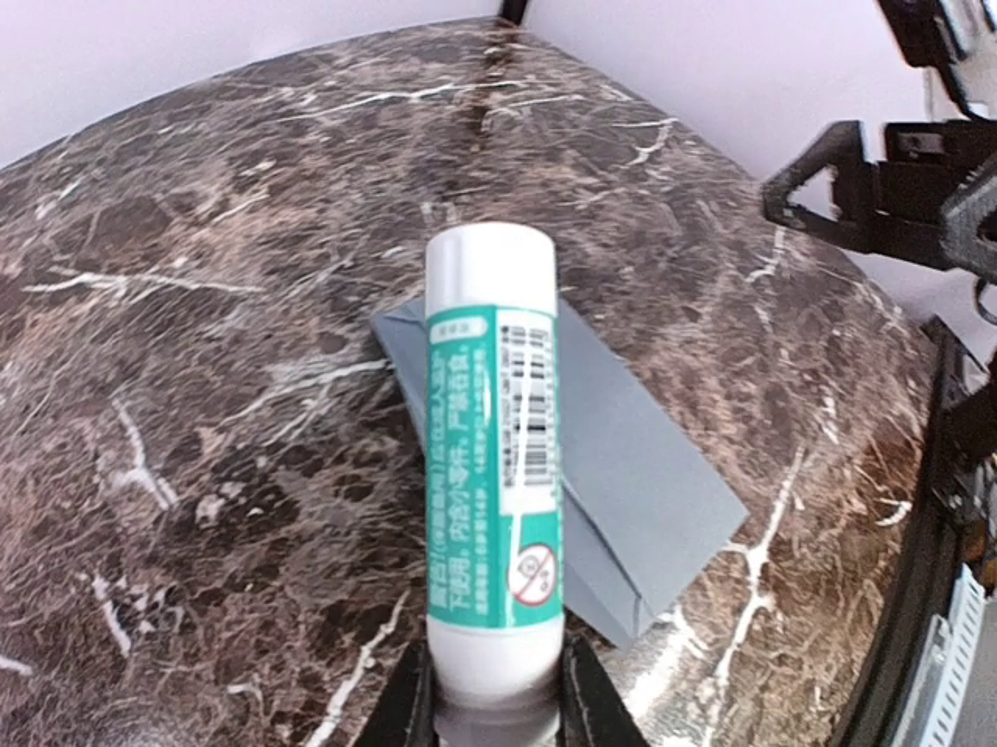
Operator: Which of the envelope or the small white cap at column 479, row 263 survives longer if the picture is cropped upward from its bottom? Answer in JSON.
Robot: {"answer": "the small white cap"}
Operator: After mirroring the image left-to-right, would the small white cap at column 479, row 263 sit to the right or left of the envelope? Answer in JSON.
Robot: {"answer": "right"}
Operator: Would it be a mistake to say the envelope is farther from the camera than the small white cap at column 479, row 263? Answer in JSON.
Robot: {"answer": "no"}
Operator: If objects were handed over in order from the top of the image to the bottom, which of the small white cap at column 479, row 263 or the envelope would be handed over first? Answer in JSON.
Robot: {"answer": "the small white cap"}
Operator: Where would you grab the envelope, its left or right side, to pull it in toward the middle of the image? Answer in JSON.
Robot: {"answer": "left"}
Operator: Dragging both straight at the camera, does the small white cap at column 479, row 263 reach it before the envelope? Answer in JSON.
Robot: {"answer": "yes"}
